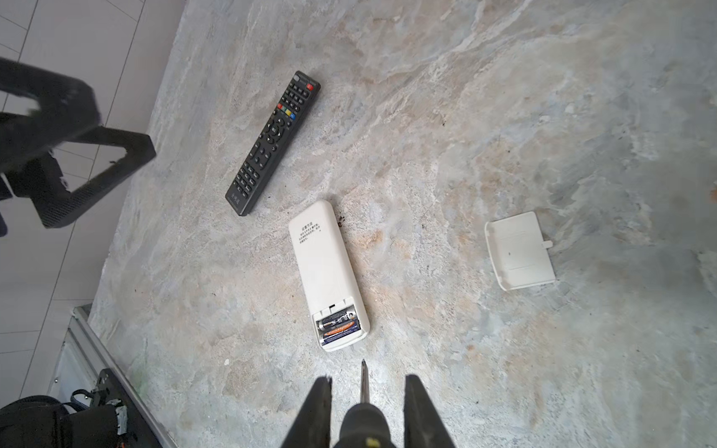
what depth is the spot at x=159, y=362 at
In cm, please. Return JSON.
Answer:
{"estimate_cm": 40.9}
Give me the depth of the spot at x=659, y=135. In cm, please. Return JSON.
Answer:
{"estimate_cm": 18.0}
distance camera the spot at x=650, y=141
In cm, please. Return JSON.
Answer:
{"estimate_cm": 18.2}
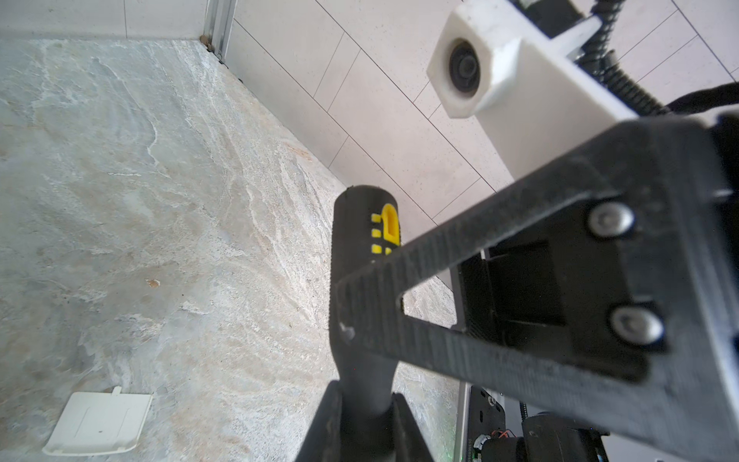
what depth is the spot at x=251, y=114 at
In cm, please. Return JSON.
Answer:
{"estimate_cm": 45.8}
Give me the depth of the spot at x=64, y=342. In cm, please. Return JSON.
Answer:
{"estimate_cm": 19.9}
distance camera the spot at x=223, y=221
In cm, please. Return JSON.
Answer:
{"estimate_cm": 32.5}
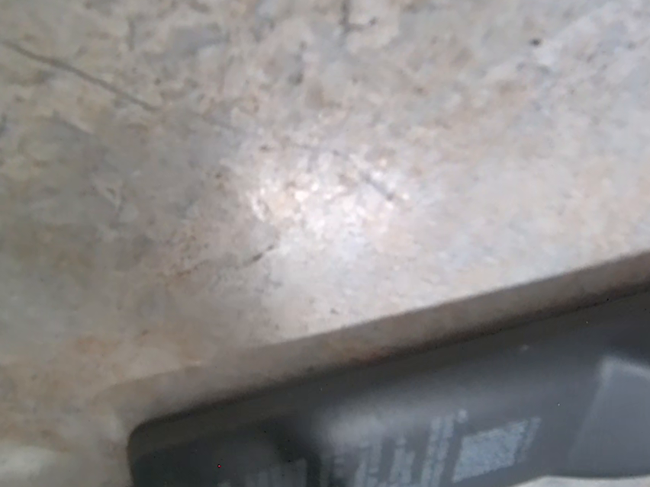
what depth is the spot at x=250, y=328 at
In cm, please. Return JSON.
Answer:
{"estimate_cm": 8.2}
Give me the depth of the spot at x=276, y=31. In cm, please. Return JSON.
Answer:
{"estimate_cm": 5.8}
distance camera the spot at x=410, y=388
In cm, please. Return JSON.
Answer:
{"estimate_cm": 9.1}
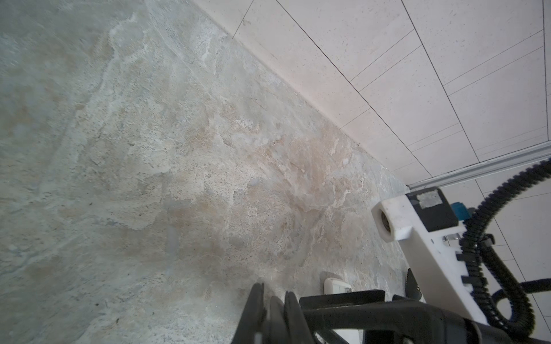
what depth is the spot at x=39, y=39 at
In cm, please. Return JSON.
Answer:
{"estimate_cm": 15.2}
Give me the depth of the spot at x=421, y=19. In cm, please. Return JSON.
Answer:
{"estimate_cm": 31.9}
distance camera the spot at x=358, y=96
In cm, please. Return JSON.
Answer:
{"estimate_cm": 44.3}
